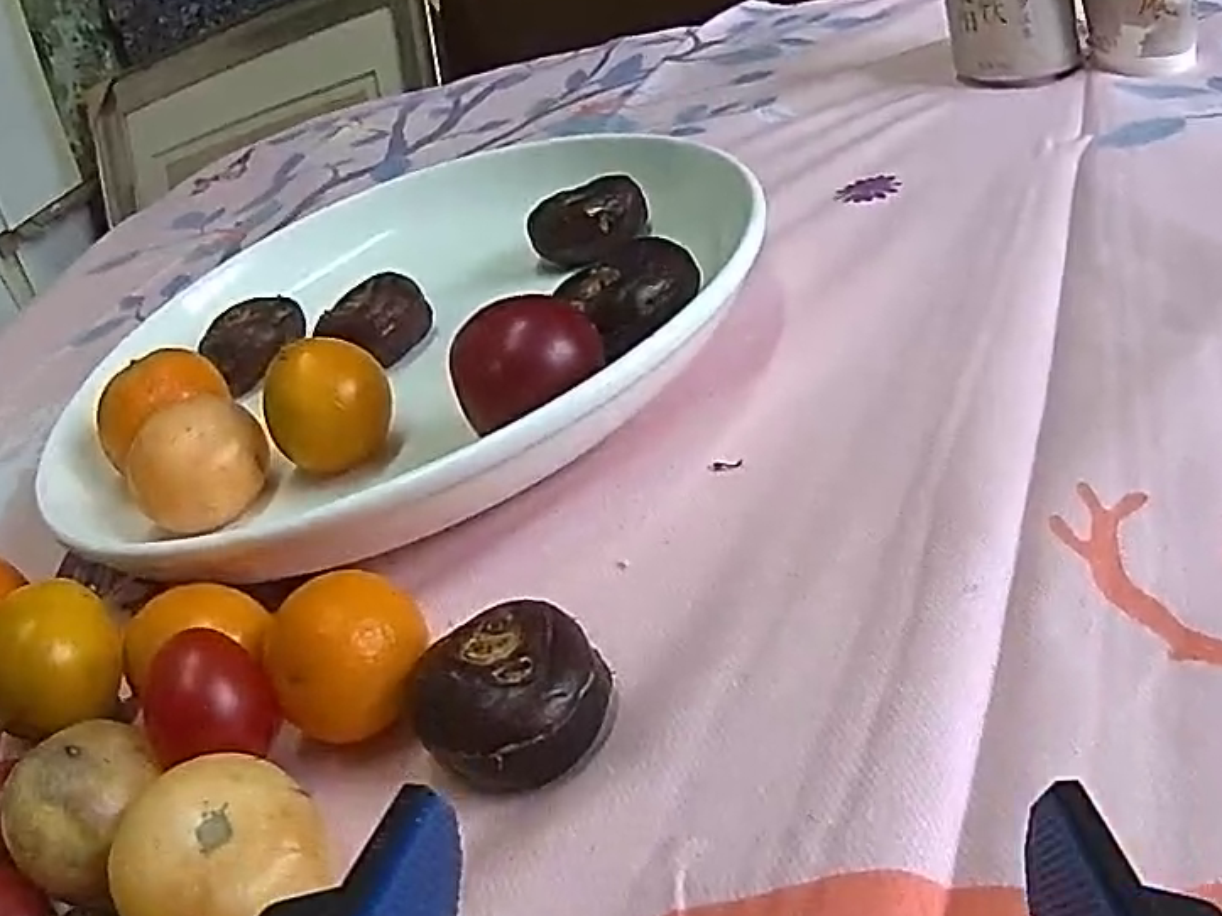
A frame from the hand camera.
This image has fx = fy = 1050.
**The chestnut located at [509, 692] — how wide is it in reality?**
4 cm

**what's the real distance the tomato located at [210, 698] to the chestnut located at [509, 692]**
6 cm

